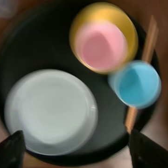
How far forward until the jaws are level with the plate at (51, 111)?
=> 20.8cm.
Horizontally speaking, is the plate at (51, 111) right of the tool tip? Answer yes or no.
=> No.
